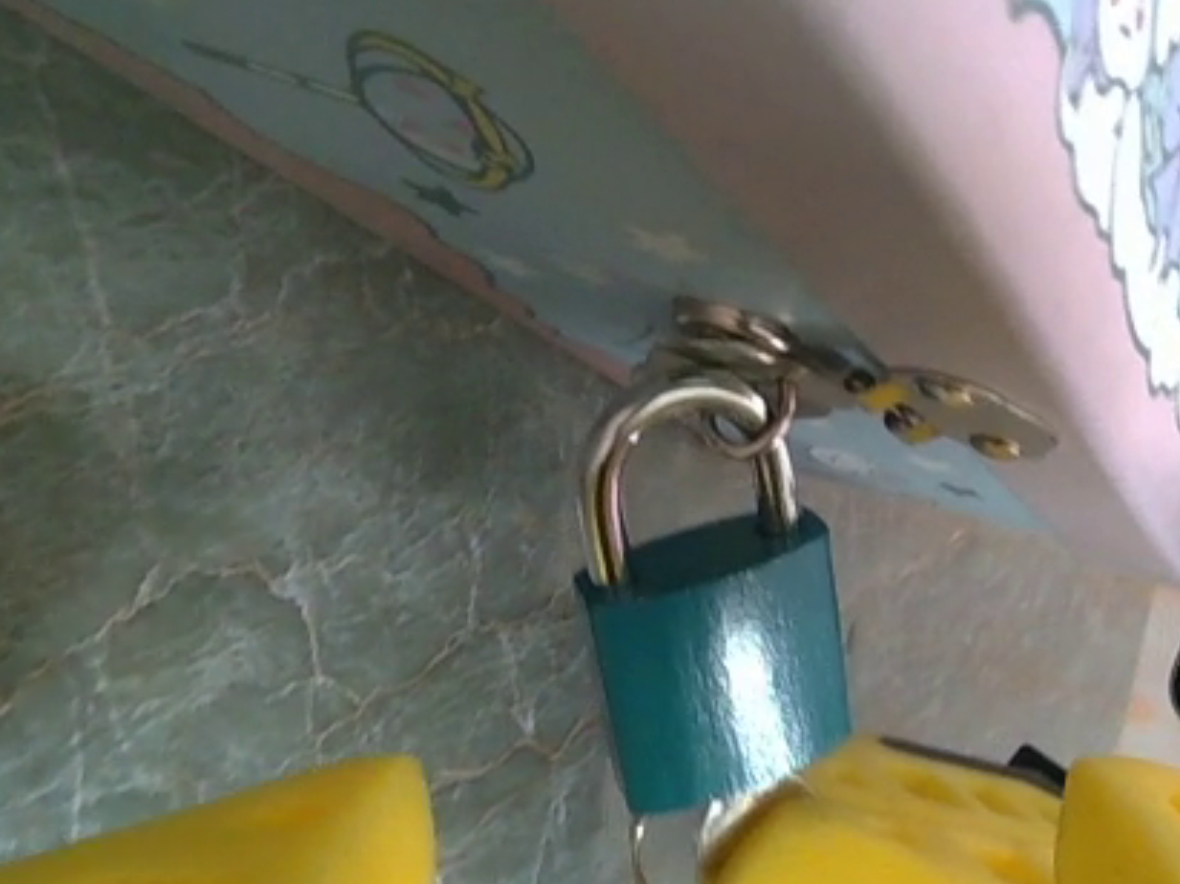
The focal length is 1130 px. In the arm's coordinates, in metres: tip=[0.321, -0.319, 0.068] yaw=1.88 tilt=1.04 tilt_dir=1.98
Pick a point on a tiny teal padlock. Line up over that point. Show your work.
Tiny teal padlock: at (716, 618)
Spot straight below the gripper: (307, 630)
Error right in the picture: about 0.012 m
Error up in the picture: about 0.009 m
Picture right, in the arm's axes = (cos(yaw), sin(yaw)) = (cos(1.88), sin(1.88)) = (-0.304, 0.953)
Picture up, in the arm's axes = (-sin(yaw), cos(yaw)) = (-0.953, -0.304)
Move = error right * picture right + error up * picture up = 0.012 * (-0.304, 0.953) + 0.009 * (-0.953, -0.304) = (-0.012, 0.009) m
Target = tip + move = (0.321, -0.319) + (-0.012, 0.009) = (0.309, -0.310) m
Distance to move = sqrt((-0.012)^2 + 0.009^2) = 0.015 m
Already lined up (within 0.02 m)? 0.015 < 0.02, so yes
